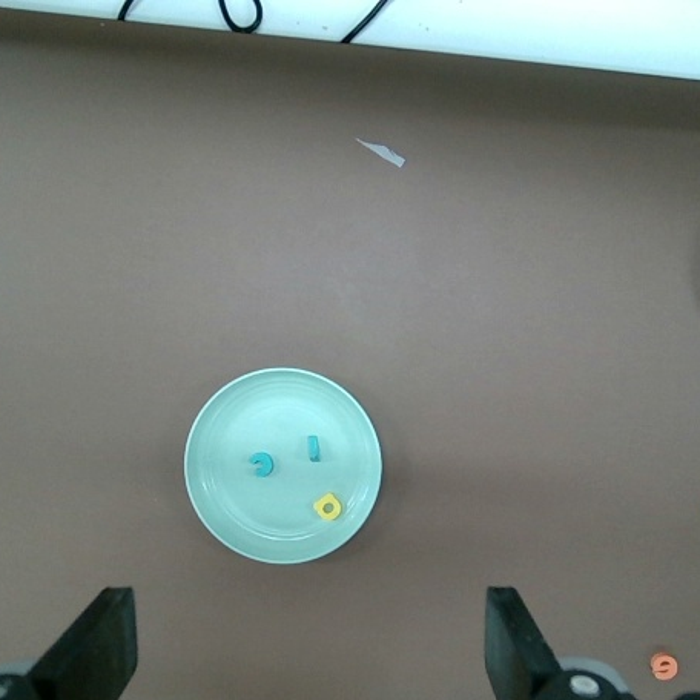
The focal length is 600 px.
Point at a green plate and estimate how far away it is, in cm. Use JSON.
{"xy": [292, 415], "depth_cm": 61.0}
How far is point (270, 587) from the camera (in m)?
0.62
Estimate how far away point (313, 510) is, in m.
0.61
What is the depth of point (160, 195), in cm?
60.8
